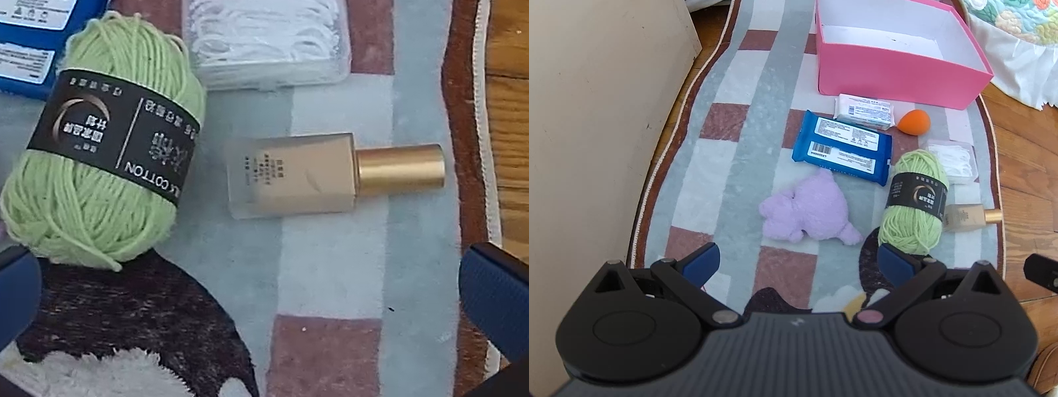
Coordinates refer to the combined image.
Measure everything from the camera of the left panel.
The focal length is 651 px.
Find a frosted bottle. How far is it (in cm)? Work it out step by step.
Pixel: (297, 177)
Edges: (227, 178), (447, 167)
Size in the image = √((447 − 227)² + (178 − 167)²) = 220 px
Physical size ≈ 11.0 cm
Distance = focal length × physical size ÷ size in the image = 651 × 11.0 ÷ 220 = 32.5 cm
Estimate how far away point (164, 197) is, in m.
0.301
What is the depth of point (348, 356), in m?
0.312
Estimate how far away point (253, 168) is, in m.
0.318
